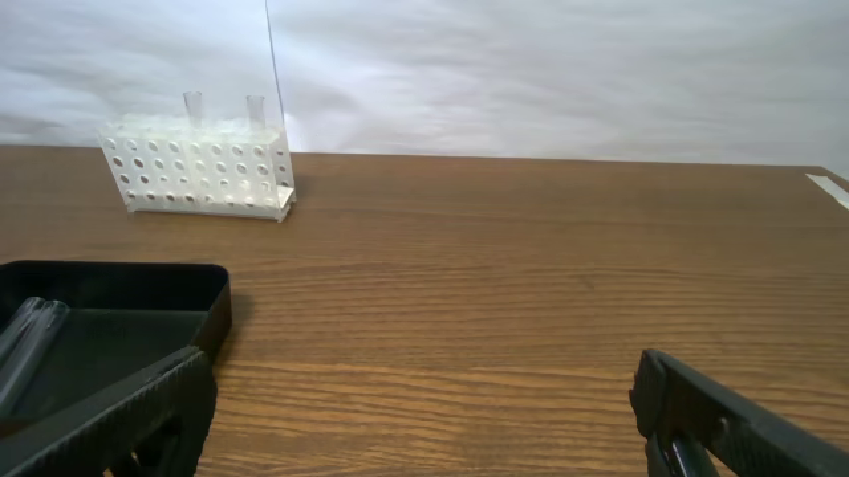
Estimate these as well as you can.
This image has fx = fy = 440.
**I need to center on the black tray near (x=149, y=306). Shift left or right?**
Left.

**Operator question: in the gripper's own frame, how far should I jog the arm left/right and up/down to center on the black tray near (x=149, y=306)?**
22.2 centimeters left; 13.5 centimeters down.

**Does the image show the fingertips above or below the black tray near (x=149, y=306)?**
Below.

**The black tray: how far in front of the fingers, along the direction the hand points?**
20.2 centimeters.

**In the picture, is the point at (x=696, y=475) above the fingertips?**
No.

